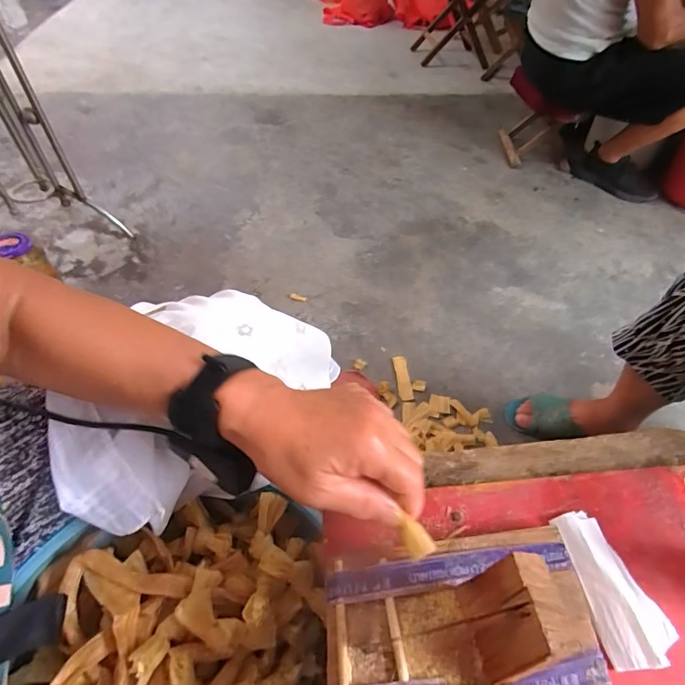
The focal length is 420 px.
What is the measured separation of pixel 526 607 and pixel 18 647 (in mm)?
321

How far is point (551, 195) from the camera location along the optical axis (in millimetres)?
1297

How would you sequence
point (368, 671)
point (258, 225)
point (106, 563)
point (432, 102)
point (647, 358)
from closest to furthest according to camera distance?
point (368, 671) < point (106, 563) < point (647, 358) < point (258, 225) < point (432, 102)

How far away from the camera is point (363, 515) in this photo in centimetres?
27.7

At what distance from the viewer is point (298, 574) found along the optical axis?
38.3cm

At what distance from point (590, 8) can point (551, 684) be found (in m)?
1.486

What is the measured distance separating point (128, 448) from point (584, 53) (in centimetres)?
150.0

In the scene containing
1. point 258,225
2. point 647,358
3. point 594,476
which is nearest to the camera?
point 594,476

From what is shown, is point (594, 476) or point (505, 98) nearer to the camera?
point (594, 476)

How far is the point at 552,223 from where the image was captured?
48.43 inches

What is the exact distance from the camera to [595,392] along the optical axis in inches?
34.90

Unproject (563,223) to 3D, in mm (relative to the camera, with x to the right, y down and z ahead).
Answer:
(689, -376, 1227)

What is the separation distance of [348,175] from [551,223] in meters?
0.684

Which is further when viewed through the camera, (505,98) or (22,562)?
(505,98)

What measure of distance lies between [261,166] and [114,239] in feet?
1.756

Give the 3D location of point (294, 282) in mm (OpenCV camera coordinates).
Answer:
(-119, -162, 1059)

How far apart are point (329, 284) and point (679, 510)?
2.760 feet

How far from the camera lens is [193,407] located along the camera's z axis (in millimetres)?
283

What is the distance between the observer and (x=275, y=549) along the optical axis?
0.380 metres

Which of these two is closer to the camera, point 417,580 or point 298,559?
point 417,580

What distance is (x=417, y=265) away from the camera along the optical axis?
110.2 cm

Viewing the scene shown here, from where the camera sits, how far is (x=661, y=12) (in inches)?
36.23

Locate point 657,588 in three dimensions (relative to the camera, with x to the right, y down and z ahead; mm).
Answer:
(219, 166, 298)
